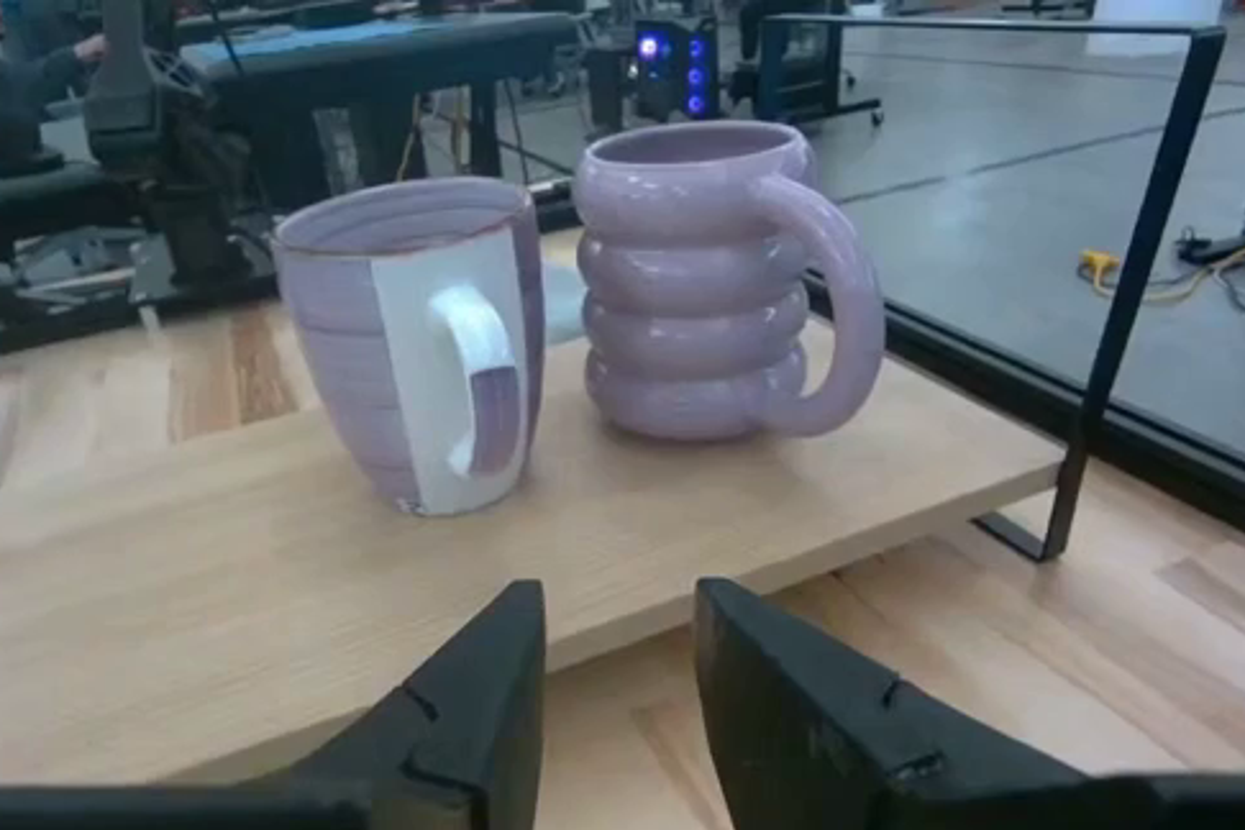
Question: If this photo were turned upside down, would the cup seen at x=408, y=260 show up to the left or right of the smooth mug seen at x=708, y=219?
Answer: Right

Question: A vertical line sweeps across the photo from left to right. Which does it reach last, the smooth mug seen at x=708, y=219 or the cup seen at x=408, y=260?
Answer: The smooth mug

